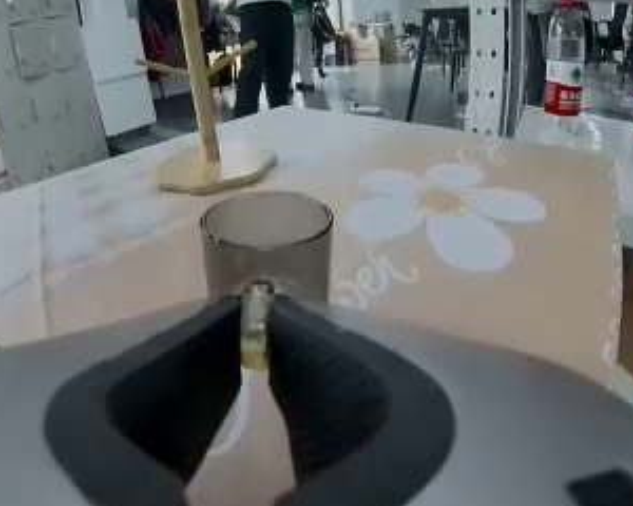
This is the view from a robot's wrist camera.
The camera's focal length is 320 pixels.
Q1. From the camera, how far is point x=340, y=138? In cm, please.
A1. 45.0 centimetres

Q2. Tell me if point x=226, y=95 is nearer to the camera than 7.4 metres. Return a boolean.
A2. true

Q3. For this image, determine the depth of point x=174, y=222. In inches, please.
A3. 11.2 inches

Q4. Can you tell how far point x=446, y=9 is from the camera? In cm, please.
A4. 148.8 centimetres

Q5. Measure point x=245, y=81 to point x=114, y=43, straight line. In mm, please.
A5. 1527 millimetres

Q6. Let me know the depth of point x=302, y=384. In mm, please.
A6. 100 millimetres

